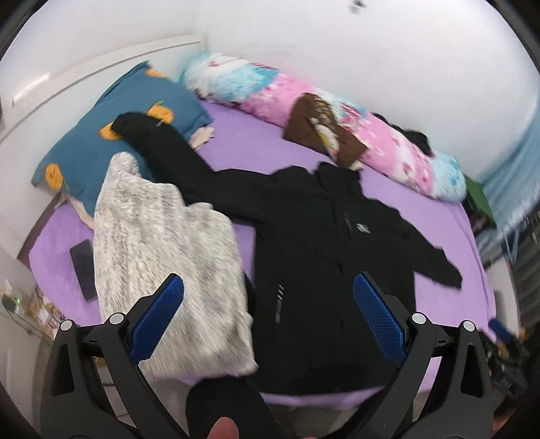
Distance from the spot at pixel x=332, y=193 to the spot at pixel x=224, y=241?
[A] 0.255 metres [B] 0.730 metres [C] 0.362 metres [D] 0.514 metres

D

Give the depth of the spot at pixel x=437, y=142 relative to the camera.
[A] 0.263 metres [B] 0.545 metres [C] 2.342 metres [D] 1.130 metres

D

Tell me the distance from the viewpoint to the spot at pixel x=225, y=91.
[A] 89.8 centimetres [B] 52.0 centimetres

A

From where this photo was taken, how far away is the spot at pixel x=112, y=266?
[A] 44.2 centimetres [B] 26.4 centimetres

B

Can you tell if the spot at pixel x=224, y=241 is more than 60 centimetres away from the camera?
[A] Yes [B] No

B

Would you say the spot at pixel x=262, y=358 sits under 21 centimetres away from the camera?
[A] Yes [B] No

B

